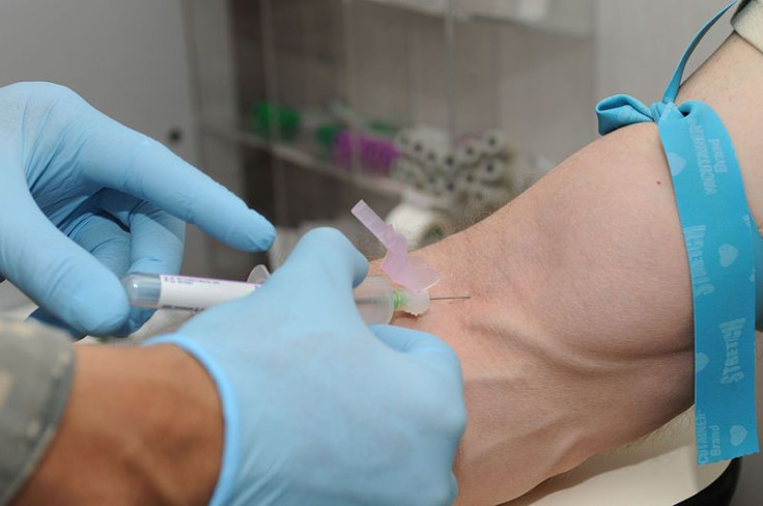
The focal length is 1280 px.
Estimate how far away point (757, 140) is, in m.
0.495
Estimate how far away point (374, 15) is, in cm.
100.3
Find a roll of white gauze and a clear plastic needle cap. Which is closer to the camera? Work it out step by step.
Roll of white gauze: at (420, 224), depth ≈ 83.5 cm
Clear plastic needle cap: at (397, 253), depth ≈ 52.0 cm
Comparison: 52.0 < 83.5
Closer to the camera: clear plastic needle cap
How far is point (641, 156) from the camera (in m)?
0.506
